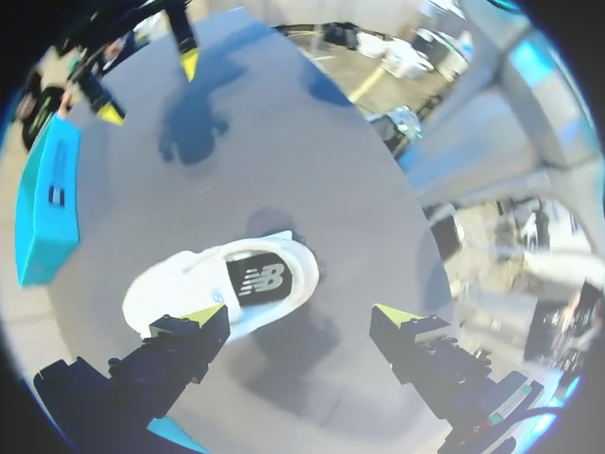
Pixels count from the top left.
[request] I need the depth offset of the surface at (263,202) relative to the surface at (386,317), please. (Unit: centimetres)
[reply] 19.4
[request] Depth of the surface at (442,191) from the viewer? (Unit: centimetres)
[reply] 53.9
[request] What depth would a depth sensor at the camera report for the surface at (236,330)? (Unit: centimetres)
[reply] 17.5
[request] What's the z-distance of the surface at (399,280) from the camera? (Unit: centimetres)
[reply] 29.1
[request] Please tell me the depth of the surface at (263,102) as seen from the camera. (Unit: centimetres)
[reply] 30.2
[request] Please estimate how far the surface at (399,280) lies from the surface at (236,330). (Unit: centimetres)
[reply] 25.3
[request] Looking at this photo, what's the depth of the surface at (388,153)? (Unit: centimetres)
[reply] 31.7
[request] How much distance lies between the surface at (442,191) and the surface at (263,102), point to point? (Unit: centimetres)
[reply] 60.0
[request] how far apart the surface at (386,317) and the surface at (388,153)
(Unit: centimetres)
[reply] 31.6
